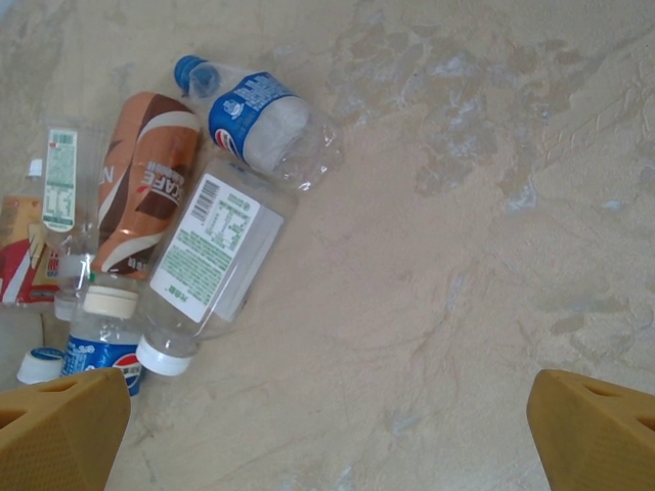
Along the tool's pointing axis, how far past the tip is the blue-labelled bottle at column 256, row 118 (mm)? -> Around 206 mm
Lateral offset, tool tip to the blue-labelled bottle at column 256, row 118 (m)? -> 0.049 m to the left
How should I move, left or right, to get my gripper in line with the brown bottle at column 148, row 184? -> Left
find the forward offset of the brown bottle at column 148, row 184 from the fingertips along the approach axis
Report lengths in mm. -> Around 197 mm
